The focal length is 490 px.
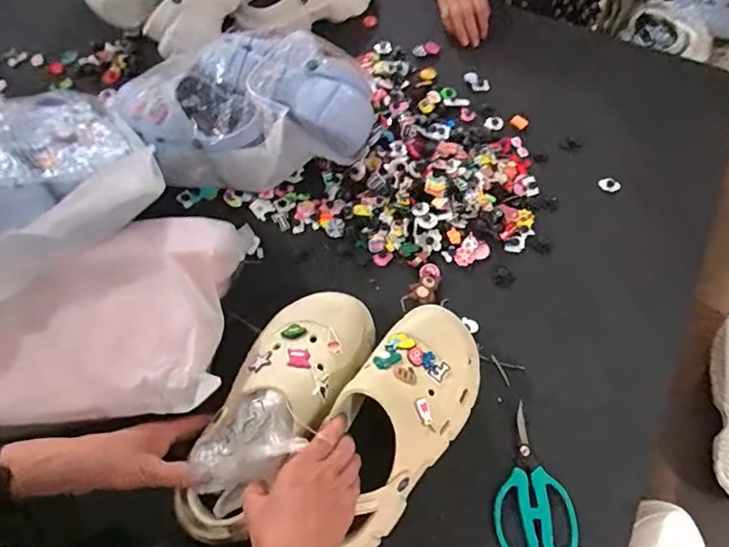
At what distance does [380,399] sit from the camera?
46.2cm

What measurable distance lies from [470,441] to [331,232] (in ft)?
1.061

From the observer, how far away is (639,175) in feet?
2.240

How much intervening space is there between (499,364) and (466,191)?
9.87 inches

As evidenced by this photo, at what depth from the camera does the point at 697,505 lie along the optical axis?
2.009ft

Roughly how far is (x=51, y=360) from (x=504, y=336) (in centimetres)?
48.7

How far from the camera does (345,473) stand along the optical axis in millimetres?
427

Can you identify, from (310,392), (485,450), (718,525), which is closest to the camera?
(310,392)

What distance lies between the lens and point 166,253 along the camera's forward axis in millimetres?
543

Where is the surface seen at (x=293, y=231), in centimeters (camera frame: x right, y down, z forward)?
(-9.5, -5.8, 68.6)

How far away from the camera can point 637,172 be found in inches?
26.97

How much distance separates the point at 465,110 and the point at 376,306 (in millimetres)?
351

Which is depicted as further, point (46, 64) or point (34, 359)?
point (46, 64)

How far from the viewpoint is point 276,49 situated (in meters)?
0.650

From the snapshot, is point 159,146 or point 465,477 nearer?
point 465,477

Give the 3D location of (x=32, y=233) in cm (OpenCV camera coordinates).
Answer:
(-32.5, -3.9, 51.2)

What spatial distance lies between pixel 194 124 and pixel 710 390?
2.579 feet

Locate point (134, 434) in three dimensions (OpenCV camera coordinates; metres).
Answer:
(-0.208, 0.147, 0.466)

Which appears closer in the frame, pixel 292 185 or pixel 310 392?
pixel 310 392

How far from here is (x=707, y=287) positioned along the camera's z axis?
2.218ft

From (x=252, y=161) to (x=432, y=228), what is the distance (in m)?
0.253

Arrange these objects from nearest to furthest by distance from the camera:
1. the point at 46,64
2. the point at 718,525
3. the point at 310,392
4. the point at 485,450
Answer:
the point at 310,392, the point at 485,450, the point at 718,525, the point at 46,64

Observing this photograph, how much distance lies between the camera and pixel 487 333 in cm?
59.8
